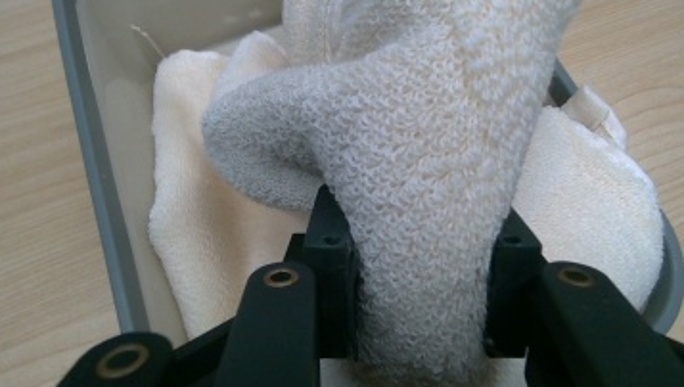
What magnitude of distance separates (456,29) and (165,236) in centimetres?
14.8

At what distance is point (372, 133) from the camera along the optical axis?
0.081 metres

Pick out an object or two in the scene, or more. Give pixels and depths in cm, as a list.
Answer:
- bunched towel [416, 102]: 7.8 cm
- bin [81, 102]: 17.2 cm

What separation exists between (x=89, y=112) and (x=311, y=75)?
0.127 meters

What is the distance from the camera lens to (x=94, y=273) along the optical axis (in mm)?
243

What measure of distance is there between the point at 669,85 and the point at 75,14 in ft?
1.160

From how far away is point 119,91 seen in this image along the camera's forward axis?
0.217 m

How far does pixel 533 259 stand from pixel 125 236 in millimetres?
144

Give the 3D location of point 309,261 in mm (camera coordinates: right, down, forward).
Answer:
(-6, 13, 78)

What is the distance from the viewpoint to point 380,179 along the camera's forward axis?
3.17 inches

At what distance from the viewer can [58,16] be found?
0.188 m

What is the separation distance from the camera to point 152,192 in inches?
7.84

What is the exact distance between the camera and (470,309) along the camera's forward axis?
0.080 metres

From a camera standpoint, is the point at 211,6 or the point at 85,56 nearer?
the point at 85,56

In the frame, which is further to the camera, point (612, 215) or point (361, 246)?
point (612, 215)

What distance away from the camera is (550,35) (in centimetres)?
8.4

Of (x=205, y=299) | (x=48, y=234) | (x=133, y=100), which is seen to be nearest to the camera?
(x=205, y=299)

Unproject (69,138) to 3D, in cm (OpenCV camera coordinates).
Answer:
(-17.4, -3.5, 27.3)
